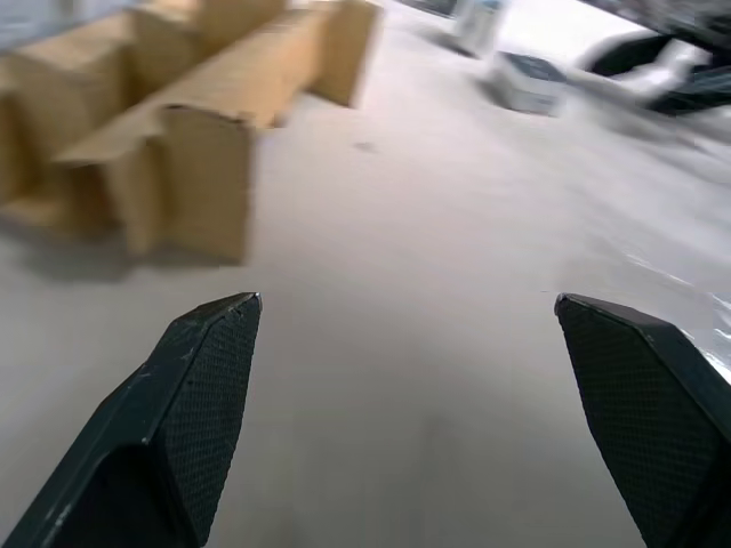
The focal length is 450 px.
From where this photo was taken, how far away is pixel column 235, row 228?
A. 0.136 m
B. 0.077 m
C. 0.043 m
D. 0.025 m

A

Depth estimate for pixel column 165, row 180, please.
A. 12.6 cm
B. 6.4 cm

A

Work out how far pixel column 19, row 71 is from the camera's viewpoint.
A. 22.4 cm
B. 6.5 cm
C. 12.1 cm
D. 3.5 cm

C

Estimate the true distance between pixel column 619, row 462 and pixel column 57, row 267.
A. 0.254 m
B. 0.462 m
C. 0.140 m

C

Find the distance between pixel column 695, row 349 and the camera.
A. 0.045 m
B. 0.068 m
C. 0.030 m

B

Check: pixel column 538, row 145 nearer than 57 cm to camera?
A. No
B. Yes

B

